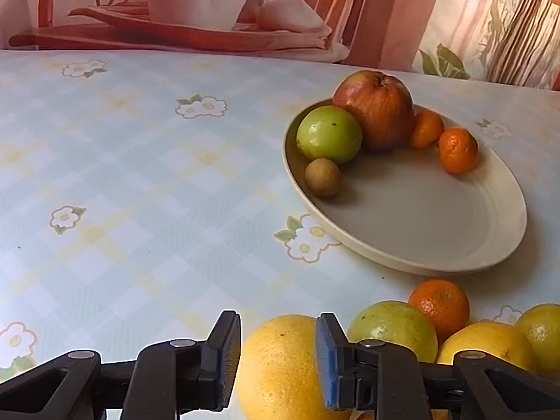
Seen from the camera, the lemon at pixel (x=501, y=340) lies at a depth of 20 cm.
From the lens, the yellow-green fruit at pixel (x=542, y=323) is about 23 cm away.
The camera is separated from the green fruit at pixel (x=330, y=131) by 32 cm.
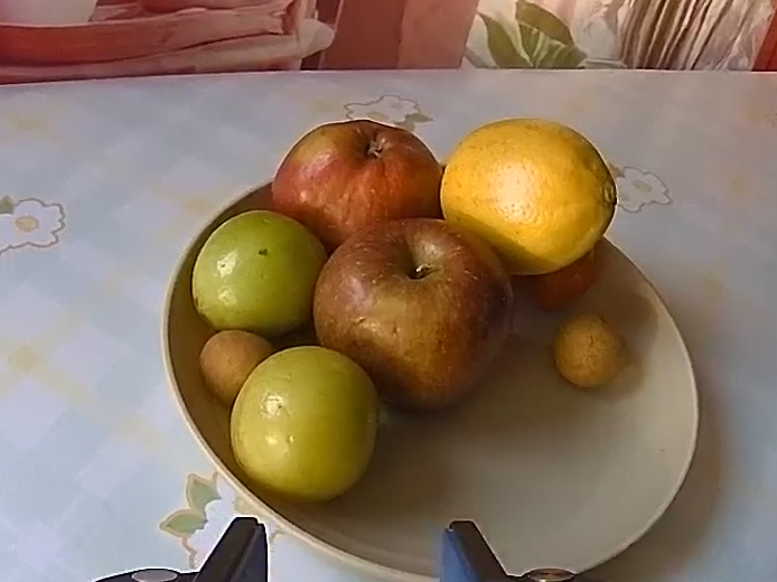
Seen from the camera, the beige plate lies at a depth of 29 cm.
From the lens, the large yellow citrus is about 27 cm away.
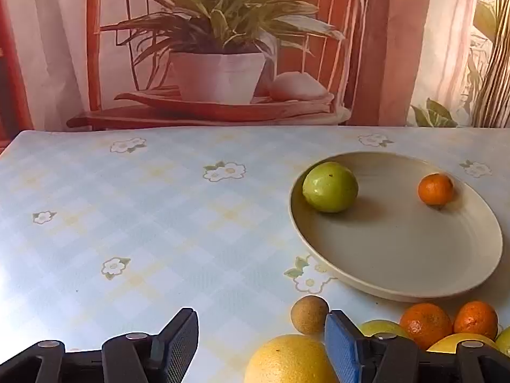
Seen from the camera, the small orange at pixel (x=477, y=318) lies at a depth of 23 cm.
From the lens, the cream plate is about 33 cm away.
